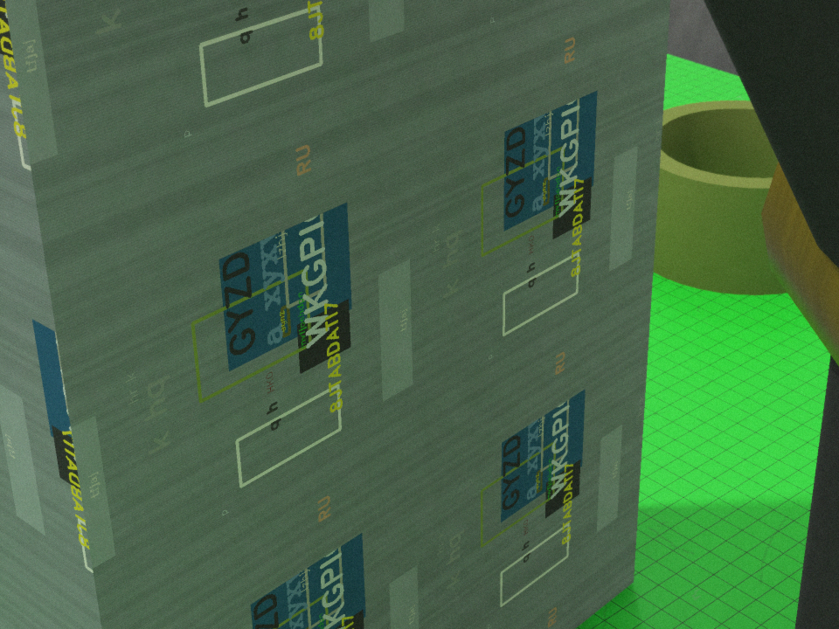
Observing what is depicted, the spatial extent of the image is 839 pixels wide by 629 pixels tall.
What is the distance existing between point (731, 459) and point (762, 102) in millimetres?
300

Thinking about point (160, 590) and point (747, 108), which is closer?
point (160, 590)

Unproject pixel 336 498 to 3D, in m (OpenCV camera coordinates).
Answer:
(-0.019, 0.041, 0.344)

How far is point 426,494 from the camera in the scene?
36.9cm

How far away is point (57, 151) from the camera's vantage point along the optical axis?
10.09 inches

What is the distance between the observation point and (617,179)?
38.7cm

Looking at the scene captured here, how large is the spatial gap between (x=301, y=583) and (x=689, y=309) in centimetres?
31.2

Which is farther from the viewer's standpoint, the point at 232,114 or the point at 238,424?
the point at 238,424

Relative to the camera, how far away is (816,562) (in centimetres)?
29.4

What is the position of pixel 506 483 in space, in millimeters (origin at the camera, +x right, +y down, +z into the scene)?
(22, 44, 394)

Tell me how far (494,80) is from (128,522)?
0.124 metres

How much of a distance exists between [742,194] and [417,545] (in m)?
0.286

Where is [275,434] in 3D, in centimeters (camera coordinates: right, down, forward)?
(-3.0, 2.5, 32.1)

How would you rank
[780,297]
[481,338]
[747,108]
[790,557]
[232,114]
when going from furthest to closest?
[747,108], [780,297], [790,557], [481,338], [232,114]

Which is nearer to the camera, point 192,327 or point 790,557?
point 192,327

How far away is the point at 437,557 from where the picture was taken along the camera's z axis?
382 millimetres

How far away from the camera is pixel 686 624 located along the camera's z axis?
1.478 feet

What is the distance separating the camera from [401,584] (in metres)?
0.374

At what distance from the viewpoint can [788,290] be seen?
0.287m

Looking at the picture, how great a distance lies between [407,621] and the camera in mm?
381

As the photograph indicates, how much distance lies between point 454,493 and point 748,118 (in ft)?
1.173

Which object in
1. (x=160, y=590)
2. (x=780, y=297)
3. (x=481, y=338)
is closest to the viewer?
(x=160, y=590)

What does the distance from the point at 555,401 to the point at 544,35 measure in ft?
0.334
